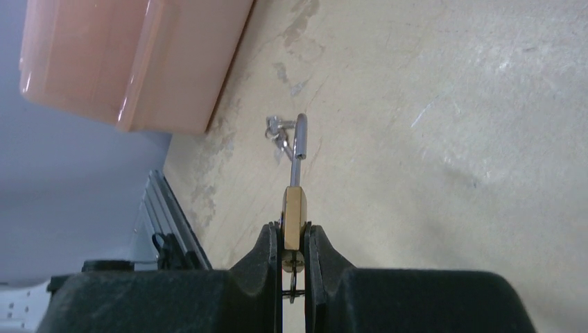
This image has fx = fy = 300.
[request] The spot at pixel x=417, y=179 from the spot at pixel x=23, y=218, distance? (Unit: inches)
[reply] Somewhere around 27.0 inches.
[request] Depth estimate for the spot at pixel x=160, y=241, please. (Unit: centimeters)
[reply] Its depth is about 47.8 centimeters.
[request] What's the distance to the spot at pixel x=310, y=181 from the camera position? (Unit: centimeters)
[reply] 27.2 centimeters from the camera.
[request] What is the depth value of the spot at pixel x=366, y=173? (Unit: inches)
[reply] Roughly 9.0 inches.
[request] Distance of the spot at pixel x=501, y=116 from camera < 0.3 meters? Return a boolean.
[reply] True
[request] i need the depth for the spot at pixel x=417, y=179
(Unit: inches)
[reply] About 7.7 inches.
